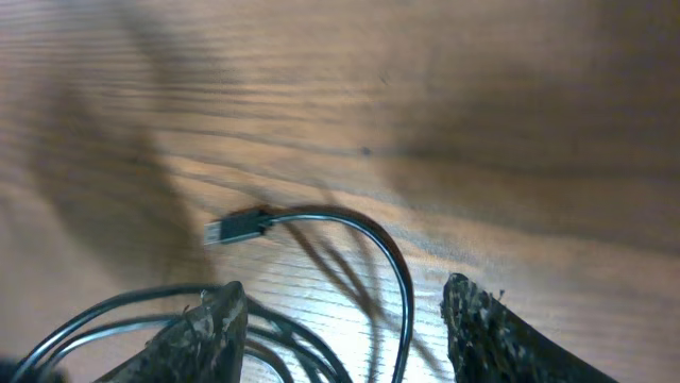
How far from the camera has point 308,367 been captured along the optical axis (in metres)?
0.180

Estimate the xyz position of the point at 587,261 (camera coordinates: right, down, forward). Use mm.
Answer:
(104, 29, 141)

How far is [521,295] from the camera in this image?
0.149 m

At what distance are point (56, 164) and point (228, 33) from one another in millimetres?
168

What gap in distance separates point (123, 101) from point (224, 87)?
8.3 cm

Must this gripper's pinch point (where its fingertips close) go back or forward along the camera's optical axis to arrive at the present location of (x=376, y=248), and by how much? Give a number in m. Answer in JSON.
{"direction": "forward", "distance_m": 0.076}

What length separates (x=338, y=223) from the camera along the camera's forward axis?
0.178 meters

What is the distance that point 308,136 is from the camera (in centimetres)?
18.6

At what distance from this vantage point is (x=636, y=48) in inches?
5.48

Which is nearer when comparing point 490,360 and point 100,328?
point 490,360

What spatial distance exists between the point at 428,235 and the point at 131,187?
0.631ft

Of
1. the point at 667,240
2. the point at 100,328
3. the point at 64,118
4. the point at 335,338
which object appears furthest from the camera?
the point at 64,118

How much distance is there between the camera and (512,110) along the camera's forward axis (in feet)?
0.503

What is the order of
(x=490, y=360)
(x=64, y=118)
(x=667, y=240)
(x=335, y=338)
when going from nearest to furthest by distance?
(x=490, y=360), (x=667, y=240), (x=335, y=338), (x=64, y=118)

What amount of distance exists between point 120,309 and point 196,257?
0.071 meters

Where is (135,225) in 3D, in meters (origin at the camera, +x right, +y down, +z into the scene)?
(-0.132, 0.023, 0.225)

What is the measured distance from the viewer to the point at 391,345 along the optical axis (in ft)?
0.545

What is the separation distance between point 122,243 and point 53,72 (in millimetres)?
148

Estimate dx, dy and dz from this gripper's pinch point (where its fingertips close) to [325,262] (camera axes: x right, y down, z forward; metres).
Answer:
(-0.006, 0.003, 0.085)

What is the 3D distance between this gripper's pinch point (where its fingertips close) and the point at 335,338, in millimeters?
91

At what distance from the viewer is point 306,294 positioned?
18.2 cm

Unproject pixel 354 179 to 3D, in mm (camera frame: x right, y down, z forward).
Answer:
(9, -5, 176)

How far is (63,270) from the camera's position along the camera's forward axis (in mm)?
246

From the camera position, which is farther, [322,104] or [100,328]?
[100,328]

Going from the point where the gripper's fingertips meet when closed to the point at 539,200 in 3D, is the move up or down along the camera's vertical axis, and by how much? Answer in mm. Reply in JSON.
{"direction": "up", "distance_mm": 30}

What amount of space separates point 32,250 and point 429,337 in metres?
0.291

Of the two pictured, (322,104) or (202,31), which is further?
(202,31)
